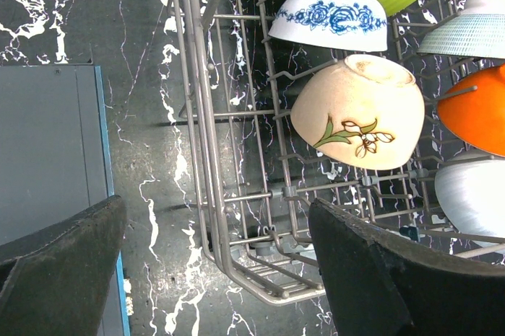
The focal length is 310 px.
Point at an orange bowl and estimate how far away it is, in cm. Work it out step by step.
Position in the image: (487, 114)
Edge pixels: (485, 69), (485, 150)
Size in pixels = 150 − 69 = 81 px
Real size ≈ 8.3 cm
Depth = focal length × real size / size in pixels = 310 × 8.3 / 81 = 31.8 cm
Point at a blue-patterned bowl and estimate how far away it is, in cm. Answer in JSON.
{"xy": [489, 32], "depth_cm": 30.0}
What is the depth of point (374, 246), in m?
0.088
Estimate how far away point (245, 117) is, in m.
0.361
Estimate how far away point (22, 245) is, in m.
0.086
